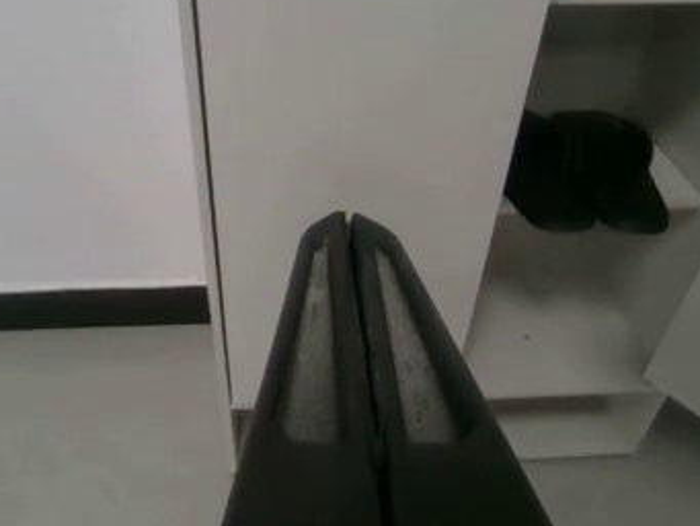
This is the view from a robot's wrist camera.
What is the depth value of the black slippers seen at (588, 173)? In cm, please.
~74.9 cm
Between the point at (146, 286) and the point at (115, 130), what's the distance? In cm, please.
~26.5 cm
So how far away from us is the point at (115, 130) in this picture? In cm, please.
~83.8 cm
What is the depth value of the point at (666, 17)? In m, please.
~0.816 m
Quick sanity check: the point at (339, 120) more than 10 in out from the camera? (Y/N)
Y
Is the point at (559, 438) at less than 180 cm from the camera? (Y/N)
Y
